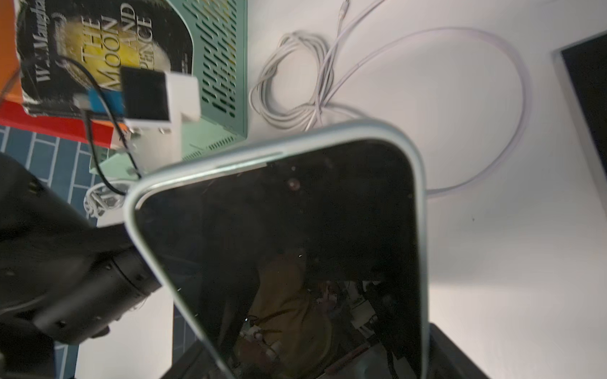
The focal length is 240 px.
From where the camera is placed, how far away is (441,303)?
0.200 meters

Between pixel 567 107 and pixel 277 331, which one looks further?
pixel 567 107

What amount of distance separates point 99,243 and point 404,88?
28.7cm

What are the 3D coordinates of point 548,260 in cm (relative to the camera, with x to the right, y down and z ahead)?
(18.1, 4.9, 16.8)

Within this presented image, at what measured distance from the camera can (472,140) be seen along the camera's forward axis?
21.1 cm

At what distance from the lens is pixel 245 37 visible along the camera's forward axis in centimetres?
42.5

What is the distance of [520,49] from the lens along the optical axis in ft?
0.671

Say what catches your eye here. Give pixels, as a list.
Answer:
- black glass phone [283, 252]

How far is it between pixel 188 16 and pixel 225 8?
0.287 feet

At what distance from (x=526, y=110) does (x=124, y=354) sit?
0.687 metres

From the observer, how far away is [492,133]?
20.4cm

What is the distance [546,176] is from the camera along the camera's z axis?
7.00 inches

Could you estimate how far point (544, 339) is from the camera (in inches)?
6.35

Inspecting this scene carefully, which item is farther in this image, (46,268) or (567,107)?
(567,107)

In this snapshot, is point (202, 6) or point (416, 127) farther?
point (202, 6)

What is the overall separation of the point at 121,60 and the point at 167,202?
0.358 m

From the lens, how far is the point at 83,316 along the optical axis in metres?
0.154

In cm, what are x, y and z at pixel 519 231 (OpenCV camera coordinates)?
(17.0, 3.1, 18.0)
